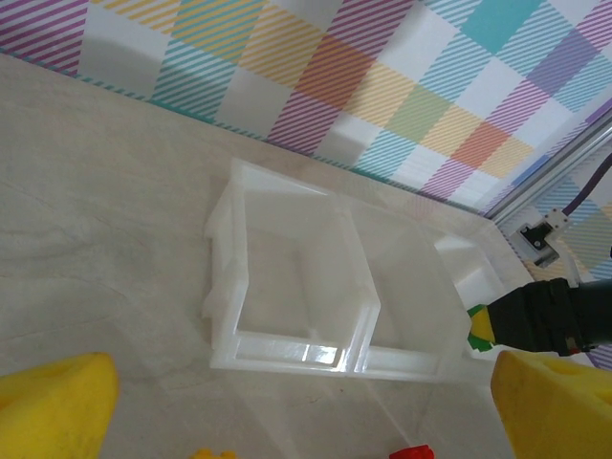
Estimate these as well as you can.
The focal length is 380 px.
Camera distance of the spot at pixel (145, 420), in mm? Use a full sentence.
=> The z-distance from the camera to the spot at pixel (145, 420) is 246 mm.
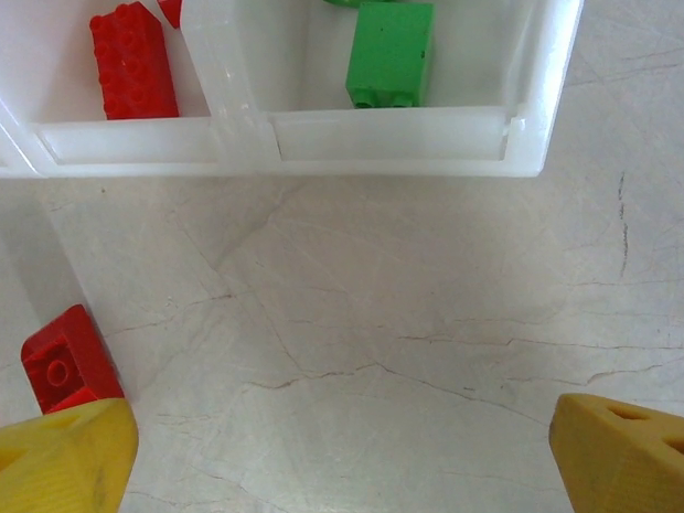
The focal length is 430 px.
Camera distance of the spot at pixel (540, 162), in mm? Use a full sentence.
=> The z-distance from the camera to the spot at pixel (540, 162) is 164 mm.
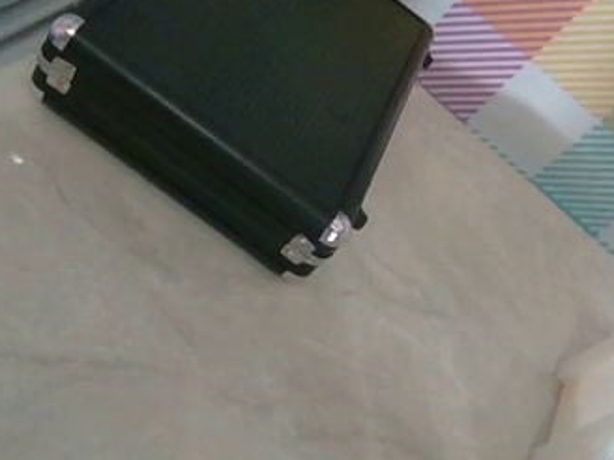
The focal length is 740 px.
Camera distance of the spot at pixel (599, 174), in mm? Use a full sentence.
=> The z-distance from the camera to the spot at pixel (599, 174) is 710 mm.
